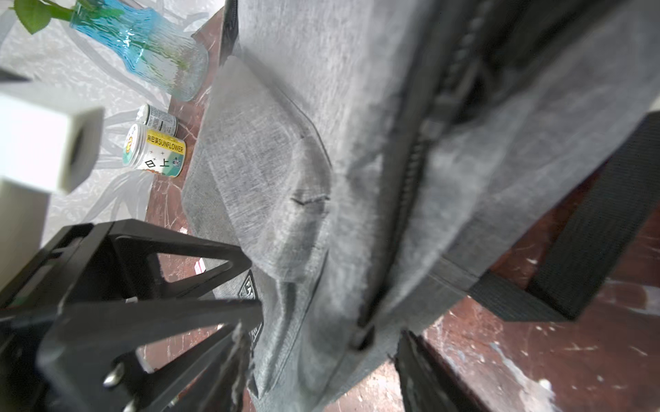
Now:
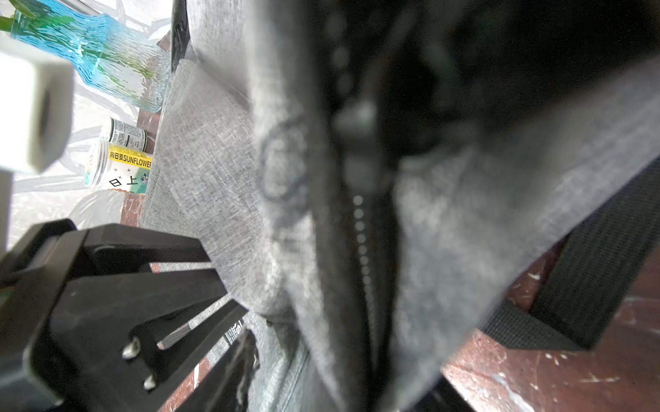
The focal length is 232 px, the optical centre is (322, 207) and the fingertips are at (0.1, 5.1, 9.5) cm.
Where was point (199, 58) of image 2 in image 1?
[245, 54]
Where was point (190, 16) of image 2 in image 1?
[241, 17]
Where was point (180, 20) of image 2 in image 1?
[230, 20]
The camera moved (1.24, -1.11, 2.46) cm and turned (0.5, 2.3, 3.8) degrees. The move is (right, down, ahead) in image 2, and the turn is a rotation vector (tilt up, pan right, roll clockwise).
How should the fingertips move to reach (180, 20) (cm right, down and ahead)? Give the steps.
Same point in image 1: (230, 20)
Lens distortion: small, but non-square pixels can throw off triangulation
Estimated depth ≈ 18.8 cm
Right of the camera ≈ -11.5 cm
Down from the camera ≈ -14.2 cm
Offset = (right, down, depth) − fingertips = (-11.5, -14.2, 18.8) − (0.1, 5.1, 9.5) = (-11.6, -19.3, 9.3) cm
Would closing now pinch that exact spot? no
